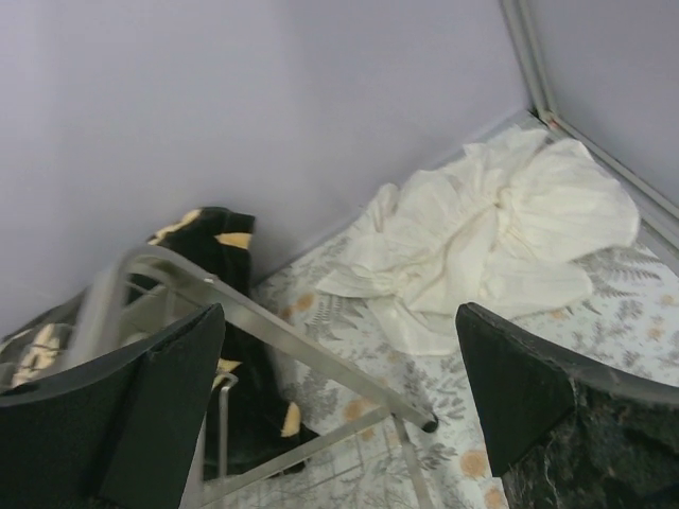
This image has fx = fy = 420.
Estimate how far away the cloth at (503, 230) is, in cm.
58.7
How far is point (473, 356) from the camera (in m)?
0.132
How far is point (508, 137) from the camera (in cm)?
67.5
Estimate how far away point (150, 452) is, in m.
0.093
